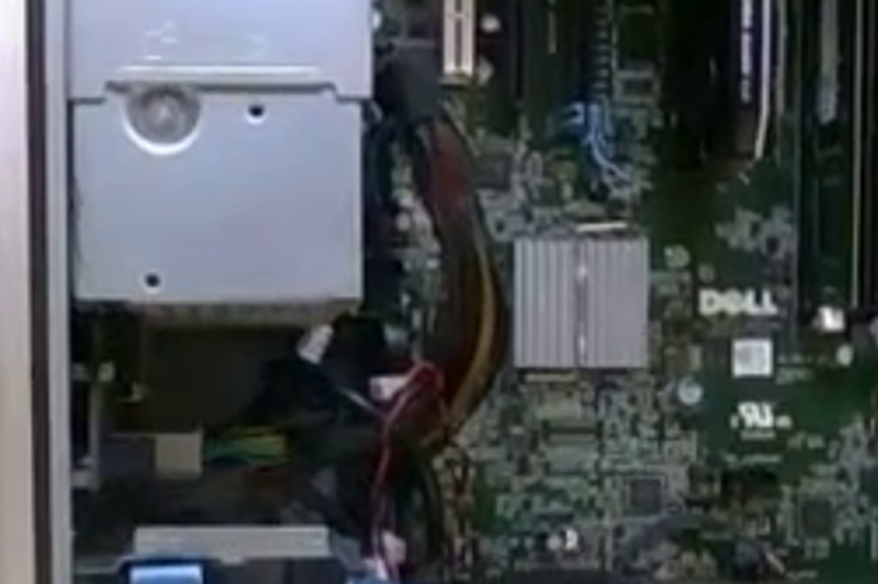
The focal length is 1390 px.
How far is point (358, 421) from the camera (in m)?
0.407
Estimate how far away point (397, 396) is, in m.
0.405
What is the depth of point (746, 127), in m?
0.388
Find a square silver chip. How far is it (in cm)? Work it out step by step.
Position in the image: (575, 285)
Endpoints: (580, 239), (580, 368)
Size in the image = 368 − 239 = 129 px
Actual size ≈ 4.2 cm
Distance = focal length × actual size / size in the image = 1390 × 4.2 / 129 = 45.3 cm
